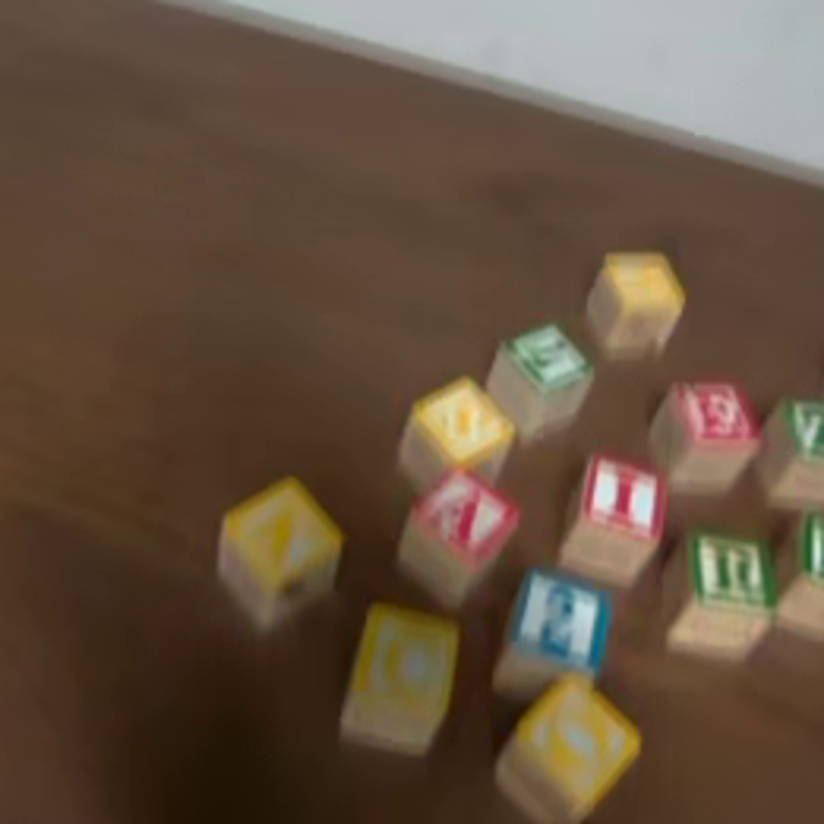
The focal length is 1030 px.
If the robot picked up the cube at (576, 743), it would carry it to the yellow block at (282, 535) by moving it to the left in the frame.
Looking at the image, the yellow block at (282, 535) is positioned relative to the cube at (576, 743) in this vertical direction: up.
